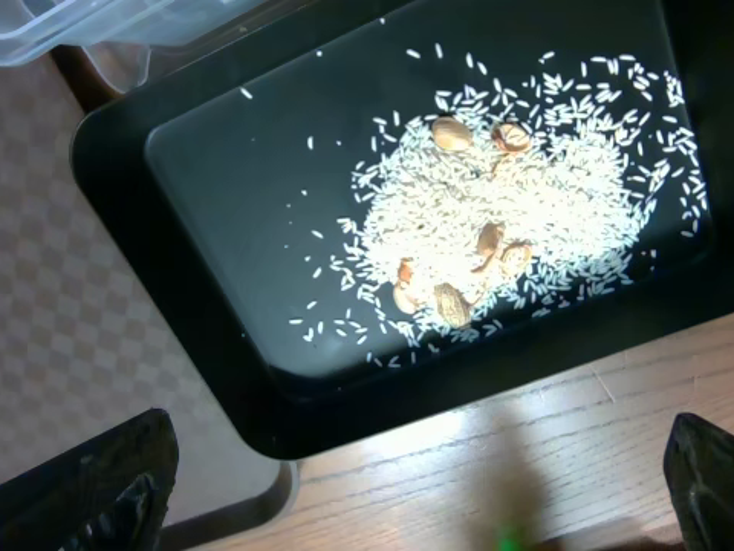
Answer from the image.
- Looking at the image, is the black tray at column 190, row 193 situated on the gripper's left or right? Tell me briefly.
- From what I can see, left.
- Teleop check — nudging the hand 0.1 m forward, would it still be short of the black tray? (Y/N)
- Y.
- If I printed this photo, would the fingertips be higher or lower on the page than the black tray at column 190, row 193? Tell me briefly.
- The fingertips are lower in the photo.
